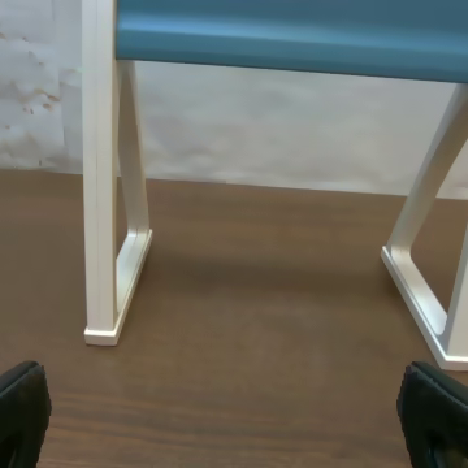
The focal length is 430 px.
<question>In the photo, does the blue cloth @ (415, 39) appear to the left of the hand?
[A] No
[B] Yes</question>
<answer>[A] No</answer>
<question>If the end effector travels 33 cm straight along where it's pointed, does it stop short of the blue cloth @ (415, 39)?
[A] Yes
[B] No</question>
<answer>[B] No</answer>
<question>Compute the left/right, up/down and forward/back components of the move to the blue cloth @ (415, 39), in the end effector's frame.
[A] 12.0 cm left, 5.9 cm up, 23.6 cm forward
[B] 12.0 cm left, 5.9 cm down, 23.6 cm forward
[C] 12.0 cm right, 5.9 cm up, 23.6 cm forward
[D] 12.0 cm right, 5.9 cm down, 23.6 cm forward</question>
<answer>[C] 12.0 cm right, 5.9 cm up, 23.6 cm forward</answer>
